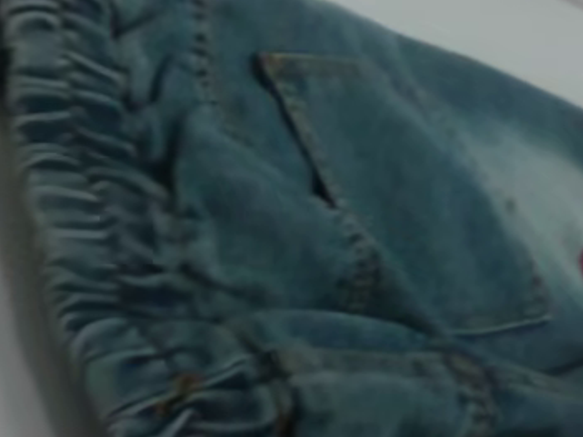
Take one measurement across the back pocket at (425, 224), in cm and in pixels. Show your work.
True size ≈ 12.8 cm
Edges: (316, 57), (495, 329)
Size in the image = √((495 − 316)² + (329 − 57)²) = 326 px
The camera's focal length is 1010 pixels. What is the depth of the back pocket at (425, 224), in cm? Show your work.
Depth = focal length × true size / size in the image = 1010 × 12.8 / 326 = 39.7 cm
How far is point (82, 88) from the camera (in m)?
0.296
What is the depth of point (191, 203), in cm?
30.0
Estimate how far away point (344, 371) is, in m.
0.277
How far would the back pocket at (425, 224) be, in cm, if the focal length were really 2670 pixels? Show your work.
Depth = focal length × true size / size in the image = 2670 × 12.8 / 326 = 104.8 cm
